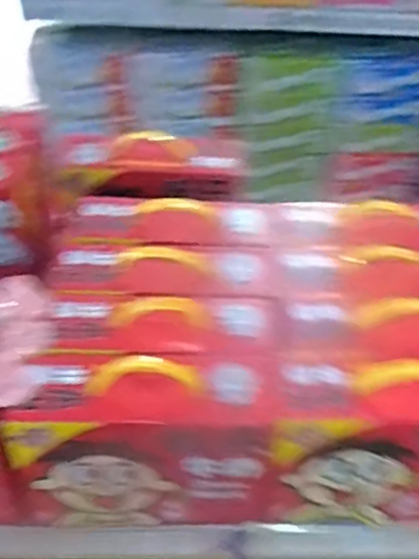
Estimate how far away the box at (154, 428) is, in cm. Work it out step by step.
Opposite edges: (0, 436), (271, 431)
Real size ≈ 30.2 cm
Apparent size = sqrt((271 - 0)^2 + (436 - 431)^2) = 271 px
Focal length ≈ 630 px
Distance = focal length * real size / apparent size = 630 * 30.2 / 271 = 70.2 cm
